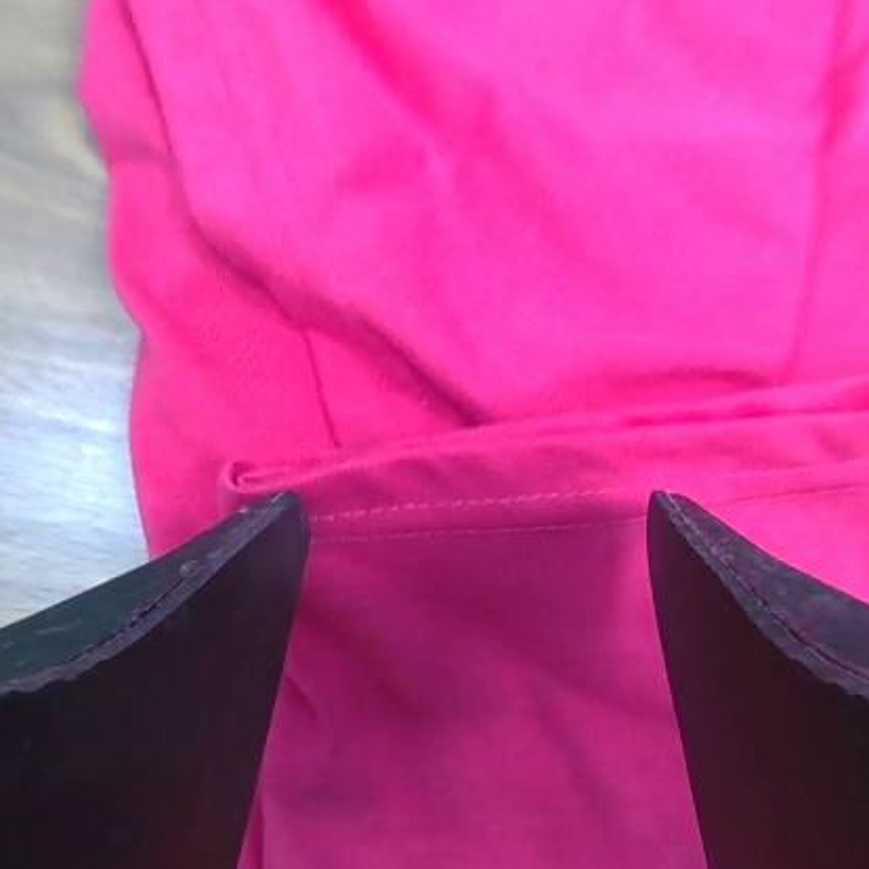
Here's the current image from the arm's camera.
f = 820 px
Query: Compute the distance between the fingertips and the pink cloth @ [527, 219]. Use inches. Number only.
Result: 2.9
